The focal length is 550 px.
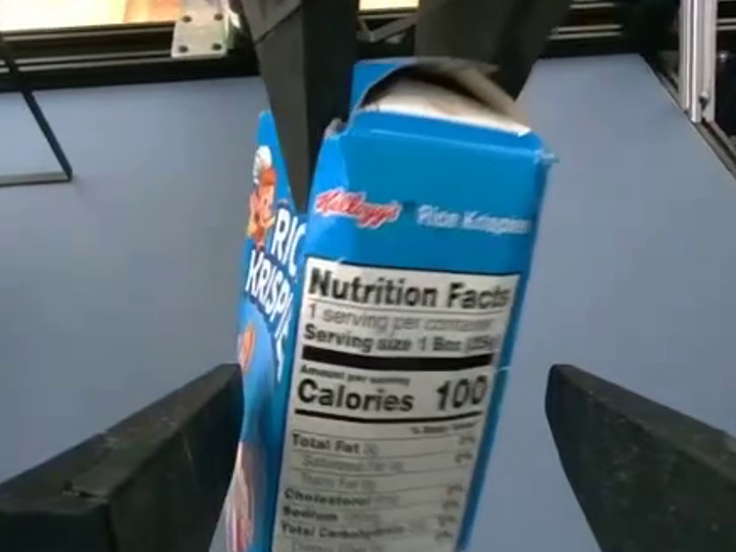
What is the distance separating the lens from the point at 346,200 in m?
0.078

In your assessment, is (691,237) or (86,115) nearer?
(691,237)

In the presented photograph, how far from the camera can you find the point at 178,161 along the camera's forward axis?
0.433m

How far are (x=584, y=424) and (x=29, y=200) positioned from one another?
1.424 ft

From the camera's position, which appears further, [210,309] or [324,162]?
[210,309]

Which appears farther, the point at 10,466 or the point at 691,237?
the point at 691,237

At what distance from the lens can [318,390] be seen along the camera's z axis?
84 mm

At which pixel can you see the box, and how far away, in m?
(384, 380), 0.084 m

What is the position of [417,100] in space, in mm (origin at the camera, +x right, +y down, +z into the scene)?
(7, -26, 84)

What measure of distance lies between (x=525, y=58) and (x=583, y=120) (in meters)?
0.417

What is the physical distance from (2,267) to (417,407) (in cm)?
38.0

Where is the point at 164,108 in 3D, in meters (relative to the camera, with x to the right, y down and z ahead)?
(-0.178, -0.146, 0.474)

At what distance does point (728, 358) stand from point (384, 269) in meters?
0.344

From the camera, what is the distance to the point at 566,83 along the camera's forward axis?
51.5 cm

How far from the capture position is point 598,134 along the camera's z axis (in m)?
0.472

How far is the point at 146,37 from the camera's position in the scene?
0.514 metres

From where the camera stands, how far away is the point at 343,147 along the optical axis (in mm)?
77

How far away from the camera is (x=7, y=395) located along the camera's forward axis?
306 mm
